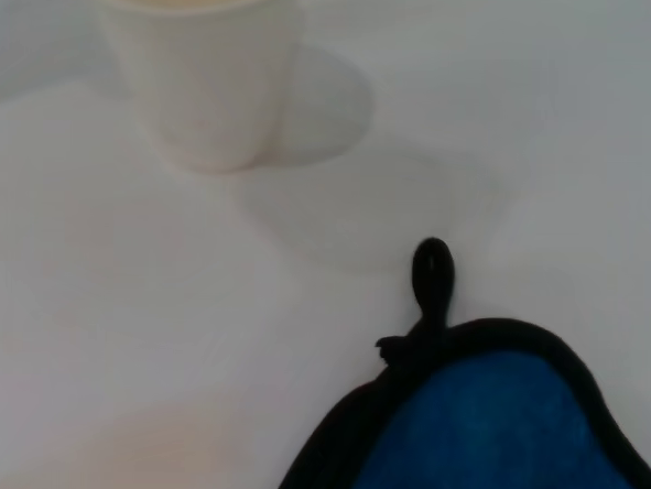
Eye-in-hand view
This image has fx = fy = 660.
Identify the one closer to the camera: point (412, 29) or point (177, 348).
point (177, 348)
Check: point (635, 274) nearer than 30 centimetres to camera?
Yep.
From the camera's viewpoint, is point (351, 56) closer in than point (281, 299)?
Nope.
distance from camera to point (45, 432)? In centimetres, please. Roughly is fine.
19
